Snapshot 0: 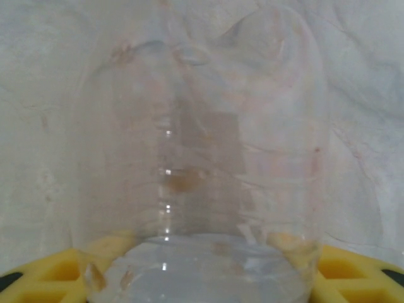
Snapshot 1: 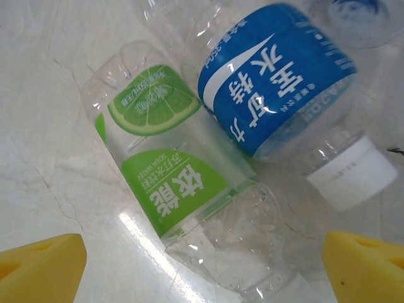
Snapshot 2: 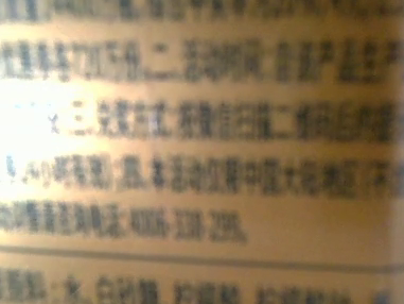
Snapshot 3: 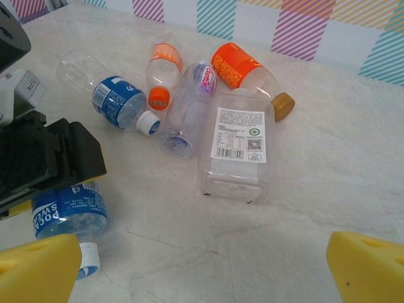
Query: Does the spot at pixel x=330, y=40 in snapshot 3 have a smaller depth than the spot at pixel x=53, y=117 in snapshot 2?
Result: No
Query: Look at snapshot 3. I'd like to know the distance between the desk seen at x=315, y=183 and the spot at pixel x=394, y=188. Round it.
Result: 10 cm
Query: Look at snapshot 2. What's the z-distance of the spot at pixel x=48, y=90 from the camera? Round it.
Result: 5 cm
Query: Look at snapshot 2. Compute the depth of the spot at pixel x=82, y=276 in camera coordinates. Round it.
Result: 5 cm
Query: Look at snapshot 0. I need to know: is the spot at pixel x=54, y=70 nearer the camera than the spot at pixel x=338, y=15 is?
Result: Yes
